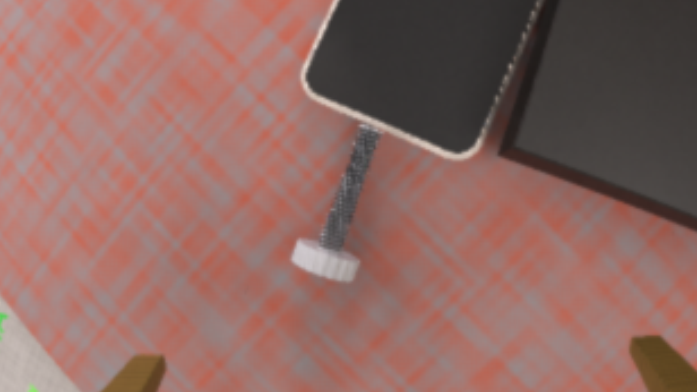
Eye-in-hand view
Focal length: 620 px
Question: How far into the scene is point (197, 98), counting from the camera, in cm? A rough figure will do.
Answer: 24cm

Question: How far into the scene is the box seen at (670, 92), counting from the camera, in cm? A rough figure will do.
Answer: 17cm

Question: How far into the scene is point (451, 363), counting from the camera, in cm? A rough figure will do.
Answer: 23cm

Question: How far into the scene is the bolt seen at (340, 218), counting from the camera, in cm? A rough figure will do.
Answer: 22cm

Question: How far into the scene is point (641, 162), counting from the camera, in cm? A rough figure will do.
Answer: 18cm

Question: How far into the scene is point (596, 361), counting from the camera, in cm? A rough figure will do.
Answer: 22cm

